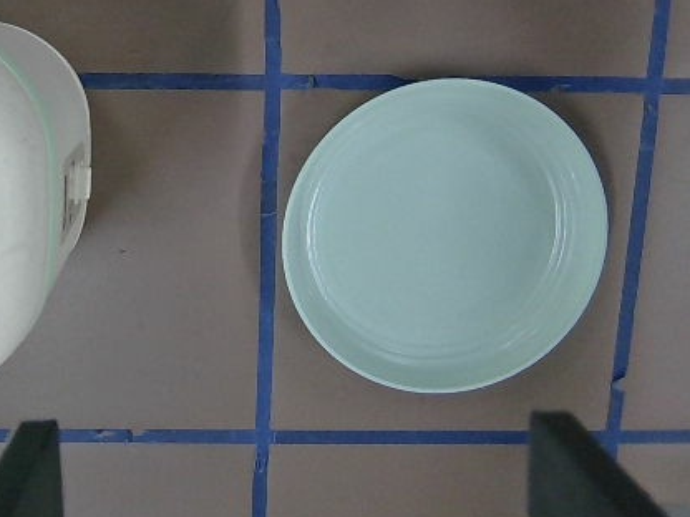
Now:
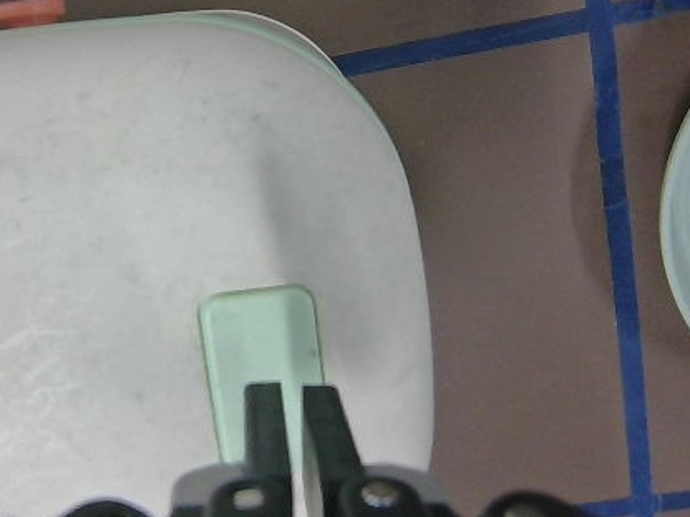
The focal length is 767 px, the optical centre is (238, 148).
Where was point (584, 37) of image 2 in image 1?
[261, 93]
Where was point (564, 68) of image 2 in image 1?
[245, 112]
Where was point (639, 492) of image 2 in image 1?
[261, 427]
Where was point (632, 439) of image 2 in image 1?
[260, 386]
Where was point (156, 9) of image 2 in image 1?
out of view
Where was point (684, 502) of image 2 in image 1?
[291, 439]
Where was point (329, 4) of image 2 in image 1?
[91, 34]
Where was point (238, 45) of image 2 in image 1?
out of view
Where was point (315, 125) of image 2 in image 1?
out of view
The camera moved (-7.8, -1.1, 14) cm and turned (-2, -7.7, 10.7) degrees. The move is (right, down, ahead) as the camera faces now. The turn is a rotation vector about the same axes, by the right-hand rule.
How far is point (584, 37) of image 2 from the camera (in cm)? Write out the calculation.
In image 1: (261, 93)
Lens distortion: small
Without the rotation = (261, 93) rotated by (2, 7.7, -10.7) degrees = (351, 52)
Disparity in x = 351 - 584 = -233 px
Pixels from centre = 351 - 238 = 113 px
Depth = (focal length * move right - pixels from centre * move ahead) / disparity = (767 * (-7.8) - 113 * 14) / (-233) = (-5982.6 - 1582) / (-233) = -7564.6 / (-233) = 32.5 cm
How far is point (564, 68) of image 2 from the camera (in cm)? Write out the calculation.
In image 1: (245, 112)
Lens distortion: small
Without the rotation = (245, 112) rotated by (2, 7.7, -10.7) degrees = (339, 74)
Disparity in x = 339 - 564 = -225 px
Pixels from centre = 339 - 238 = 101 px
Depth = (focal length * move right - pixels from centre * move ahead) / disparity = (767 * (-7.8) - 101 * 14) / (-225) = (-5982.6 - 1414) / (-225) = -7396.6 / (-225) = 32.9 cm
